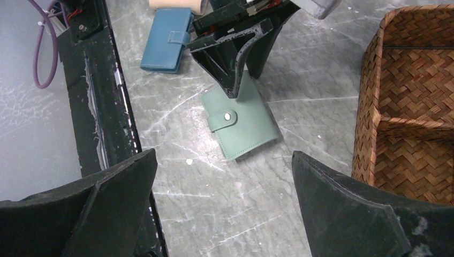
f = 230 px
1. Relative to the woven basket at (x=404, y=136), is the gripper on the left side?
yes
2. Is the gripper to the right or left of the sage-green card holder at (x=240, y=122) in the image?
left
